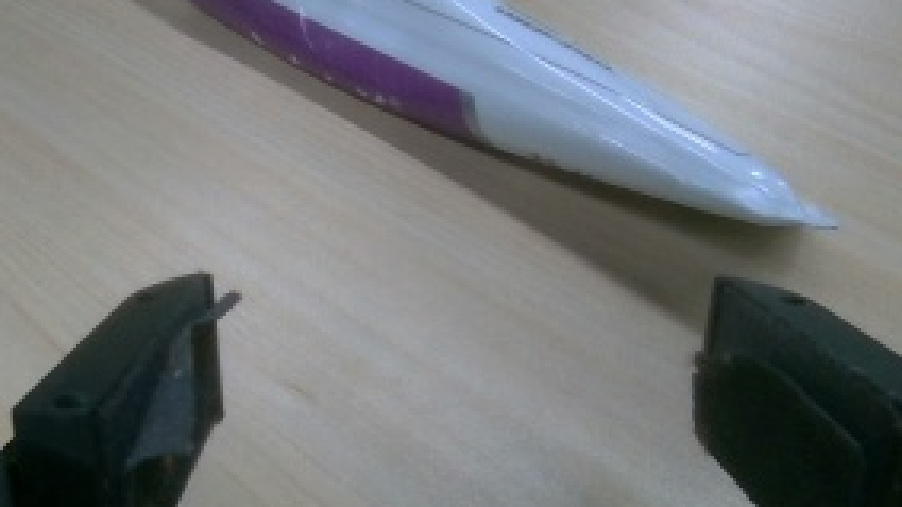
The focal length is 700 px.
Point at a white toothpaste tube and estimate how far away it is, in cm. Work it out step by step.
Location: (342, 1)
Edges: (443, 132), (502, 4)
Apparent span = √((502 − 443)² + (132 − 4)²) = 141 px
True span ≈ 3.1 cm
Depth = focal length × true span ÷ apparent span = 700 × 3.1 ÷ 141 = 15.4 cm
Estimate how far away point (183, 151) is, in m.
0.179
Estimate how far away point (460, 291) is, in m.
0.155
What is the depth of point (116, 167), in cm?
17.7
